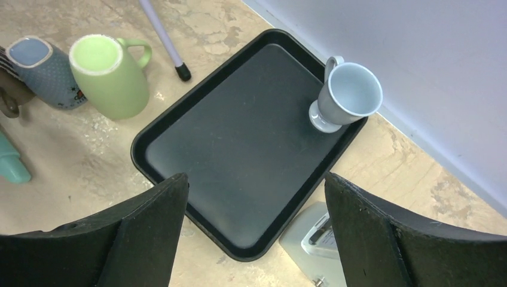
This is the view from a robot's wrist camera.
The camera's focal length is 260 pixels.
Measuring horizontal pixel position from the image's left edge, is the white mug near (349, 101) farther from that edge than the light green mug near (110, 78)?

Yes

To give the white mug near (349, 101) more sideways clearance from the light green mug near (110, 78), which way should the white mug near (349, 101) be slid in the image, left or right?

Right

